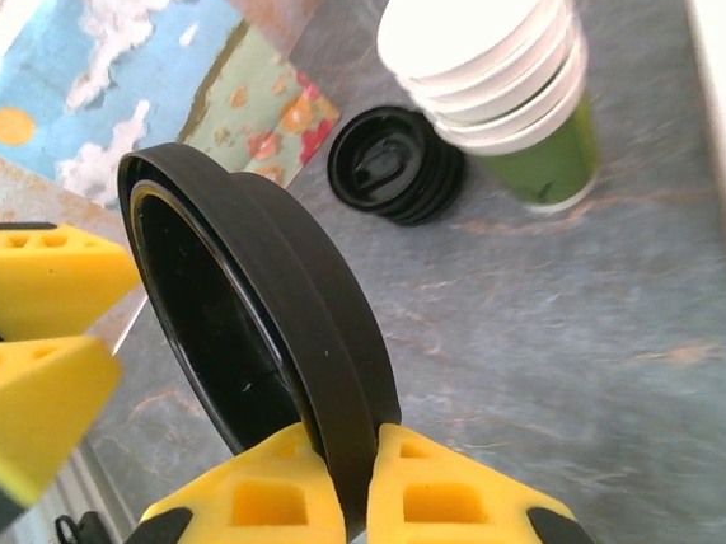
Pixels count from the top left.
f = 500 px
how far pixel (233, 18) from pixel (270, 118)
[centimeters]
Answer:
approximately 9.8cm
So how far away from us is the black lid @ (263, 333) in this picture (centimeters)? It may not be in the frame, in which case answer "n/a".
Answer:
approximately 7.5cm
